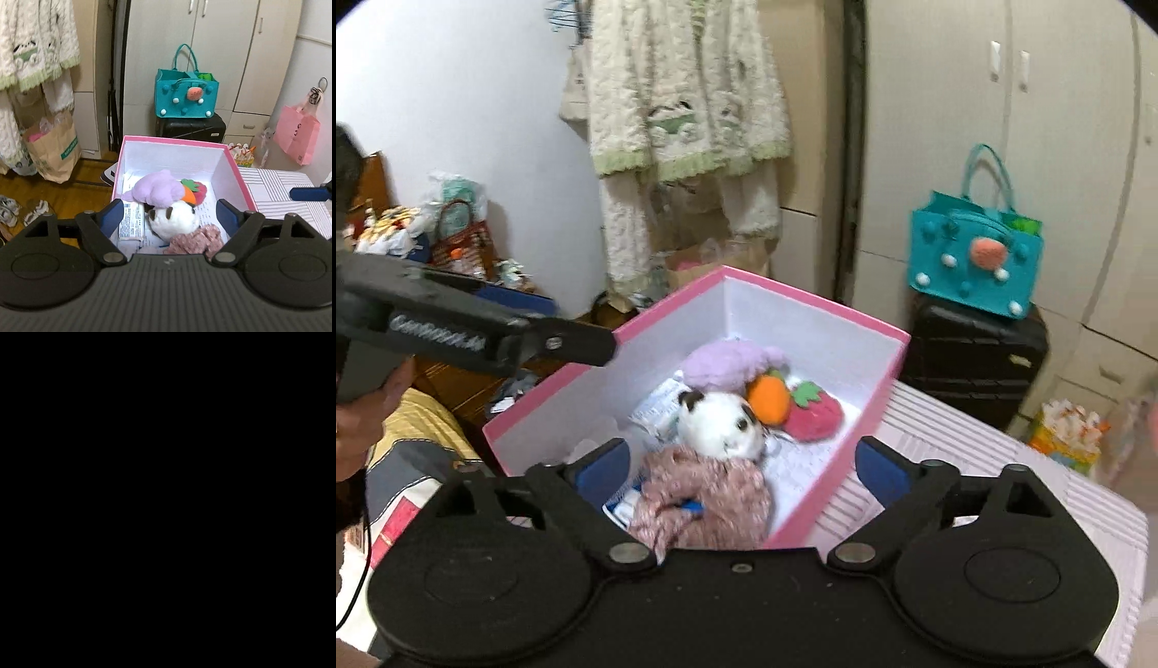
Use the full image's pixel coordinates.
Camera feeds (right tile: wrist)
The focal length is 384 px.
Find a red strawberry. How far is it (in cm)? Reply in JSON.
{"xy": [817, 414], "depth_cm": 32.8}
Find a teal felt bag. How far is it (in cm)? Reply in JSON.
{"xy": [976, 262], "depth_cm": 65.1}
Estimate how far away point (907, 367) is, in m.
0.87
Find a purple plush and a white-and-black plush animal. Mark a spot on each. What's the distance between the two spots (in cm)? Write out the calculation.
Purple plush: at (727, 363), depth ≈ 31.3 cm
White-and-black plush animal: at (719, 421), depth ≈ 28.7 cm
Gap across the image ≈ 4.5 cm
Depth gap = 31.3 - 28.7 = 2.6 cm
Total distance = √(gap across the image² + depth gap²) = √(4.5² + 2.6²) = 5.2 cm
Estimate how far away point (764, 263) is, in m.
1.20
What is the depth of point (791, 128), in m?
1.00
